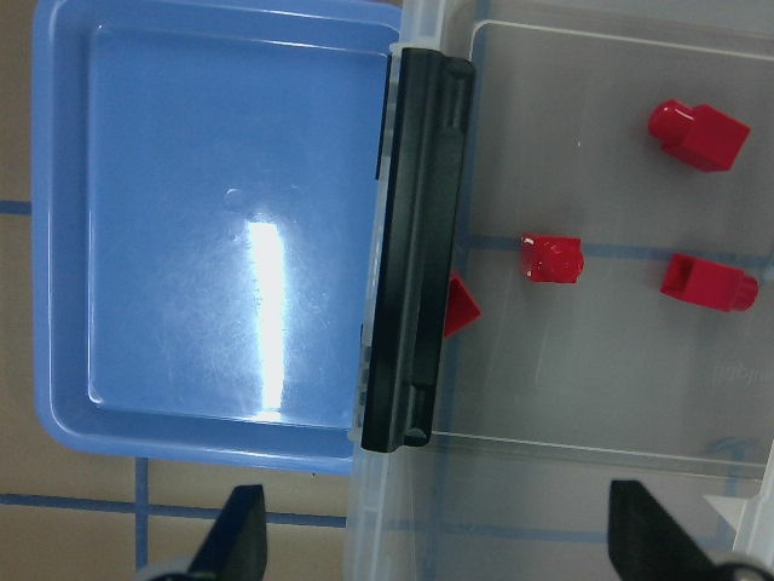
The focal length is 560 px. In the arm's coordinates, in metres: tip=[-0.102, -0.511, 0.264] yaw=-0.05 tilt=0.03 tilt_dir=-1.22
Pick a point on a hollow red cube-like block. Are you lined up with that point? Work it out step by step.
Hollow red cube-like block: at (705, 138)
Spot straight below the gripper: (415, 387)
Gap right in the picture ≈ 0.202 m
Gap up in the picture ≈ 0.122 m
Picture right, in the arm's axes = (cos(yaw), sin(yaw)) = (cos(-0.05), sin(-0.05)) = (0.999, -0.050)
Picture up, in the arm's axes = (-sin(yaw), cos(yaw)) = (0.050, 0.999)
Move = gap right × picture right + gap up × picture up = 0.202 × (0.999, -0.050) + 0.122 × (0.050, 0.999) = (0.208, 0.112) m
New position = tip + move = (-0.102, -0.511) + (0.208, 0.112) = (0.106, -0.399) m
Length of the move = √(0.208² + 0.112²) = 0.236 m
Lined up (within 0.02 m)? 0.236 ≥ 0.02, so no
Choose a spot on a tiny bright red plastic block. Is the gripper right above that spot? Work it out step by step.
Tiny bright red plastic block: at (552, 259)
Spot straight below the gripper: (415, 387)
Gap right in the picture ≈ 0.096 m
Gap up in the picture ≈ 0.046 m
Picture right, in the arm's axes = (cos(yaw), sin(yaw)) = (cos(-0.05), sin(-0.05)) = (0.999, -0.050)
Picture up, in the arm's axes = (-sin(yaw), cos(yaw)) = (0.050, 0.999)
Move = gap right × picture right + gap up × picture up = 0.096 × (0.999, -0.050) + 0.046 × (0.050, 0.999) = (0.098, 0.041) m
New position = tip + move = (-0.102, -0.511) + (0.098, 0.041) = (-0.004, -0.470) m
Length of the move = √(0.098² + 0.041²) = 0.106 m
Lined up (within 0.02 m)? 0.106 ≥ 0.02, so no
